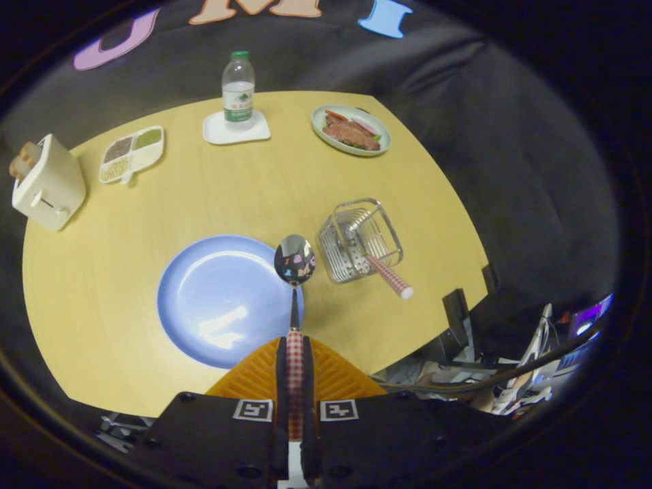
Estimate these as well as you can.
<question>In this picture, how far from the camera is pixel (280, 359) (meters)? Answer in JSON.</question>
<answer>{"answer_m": 0.105}</answer>
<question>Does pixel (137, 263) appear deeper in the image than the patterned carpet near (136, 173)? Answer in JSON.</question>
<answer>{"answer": null}</answer>
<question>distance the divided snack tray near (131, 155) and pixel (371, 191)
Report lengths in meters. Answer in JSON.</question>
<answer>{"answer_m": 0.515}</answer>
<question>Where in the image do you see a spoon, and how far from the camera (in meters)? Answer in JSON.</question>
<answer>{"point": [295, 261], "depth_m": 0.201}</answer>
